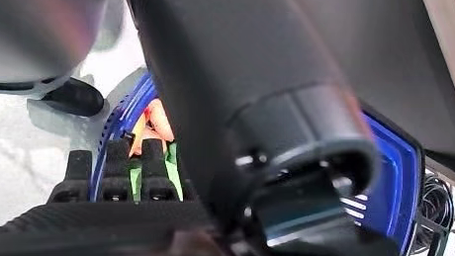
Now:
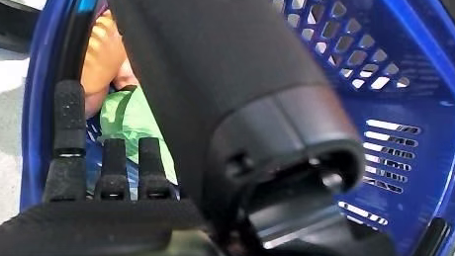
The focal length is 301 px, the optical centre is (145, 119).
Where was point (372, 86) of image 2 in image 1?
hidden
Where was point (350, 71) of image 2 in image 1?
hidden
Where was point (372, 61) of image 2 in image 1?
hidden
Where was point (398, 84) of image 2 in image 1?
hidden
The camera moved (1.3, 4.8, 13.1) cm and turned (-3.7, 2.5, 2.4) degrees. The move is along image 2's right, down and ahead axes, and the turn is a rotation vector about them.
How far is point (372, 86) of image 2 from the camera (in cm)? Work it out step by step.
Same point in image 1: hidden, so can't triangulate
Depth by eye ≈ 33.0 cm
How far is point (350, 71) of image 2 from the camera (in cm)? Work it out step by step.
Same point in image 1: hidden, so can't triangulate
Depth by eye ≈ 31.5 cm
